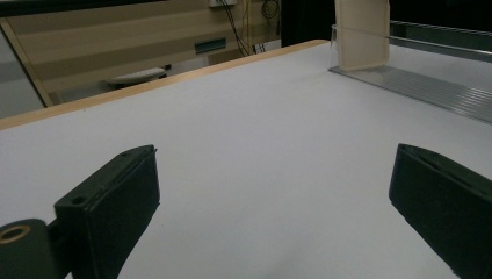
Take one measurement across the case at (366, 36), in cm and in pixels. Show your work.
Real size ≈ 7.4 cm
Opposite edges: (337, 36), (388, 36)
Size in the image = 388 − 337 = 51 px
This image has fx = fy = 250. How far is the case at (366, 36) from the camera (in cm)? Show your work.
Depth = focal length × real size ÷ size in the image = 250 × 7.4 ÷ 51 = 36.3 cm
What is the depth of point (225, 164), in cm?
24.1
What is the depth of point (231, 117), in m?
0.315
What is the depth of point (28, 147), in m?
0.277
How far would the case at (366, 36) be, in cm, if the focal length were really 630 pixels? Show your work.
Depth = focal length × real size ÷ size in the image = 630 × 7.4 ÷ 51 = 91.4 cm
